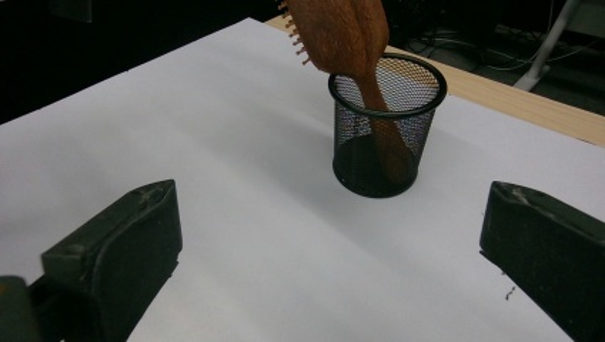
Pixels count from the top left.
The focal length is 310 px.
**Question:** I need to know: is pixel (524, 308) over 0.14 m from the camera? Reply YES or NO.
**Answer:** YES

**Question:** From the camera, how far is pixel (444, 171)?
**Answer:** 0.299 m

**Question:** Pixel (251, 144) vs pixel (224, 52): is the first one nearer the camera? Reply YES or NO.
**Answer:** YES

